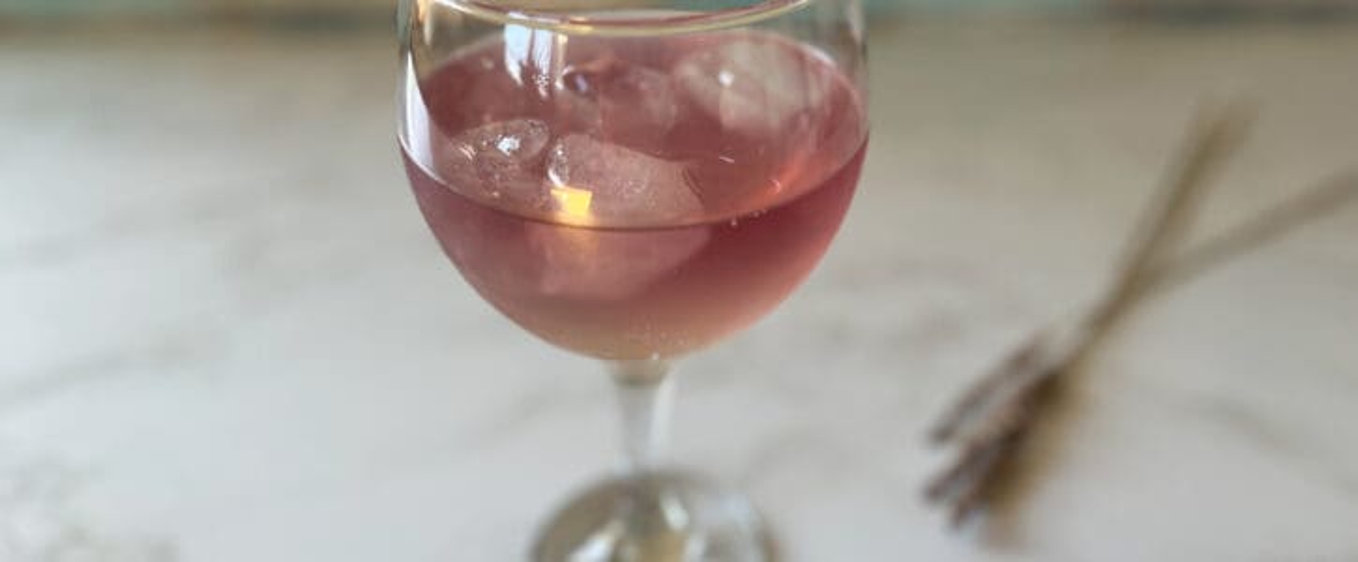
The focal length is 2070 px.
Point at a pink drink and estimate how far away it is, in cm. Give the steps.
Pixel: (635, 178)
Edges: (411, 178), (856, 178)
Span in the image = 856 - 411 = 445 px
Actual span: about 7.9 cm
Distance = focal length * actual span / span in the image = 2070 * 7.9 / 445 = 36.7 cm
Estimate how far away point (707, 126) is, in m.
0.368
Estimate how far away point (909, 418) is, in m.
0.481
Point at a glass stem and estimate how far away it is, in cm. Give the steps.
Pixel: (643, 411)
Edges: (639, 474), (643, 360)
Span in the image = sqrt((643 - 639)^2 + (474 - 360)^2) = 114 px
Actual span: about 2.5 cm
Distance = focal length * actual span / span in the image = 2070 * 2.5 / 114 = 45.4 cm
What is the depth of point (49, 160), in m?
0.580
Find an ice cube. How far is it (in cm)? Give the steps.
Pixel: (609, 259)
Edges: (544, 265), (707, 242)
Span in the image = sqrt((707 - 544)^2 + (265 - 242)^2) = 165 px
Actual span: about 2.8 cm
Distance = focal length * actual span / span in the image = 2070 * 2.8 / 165 = 35.1 cm
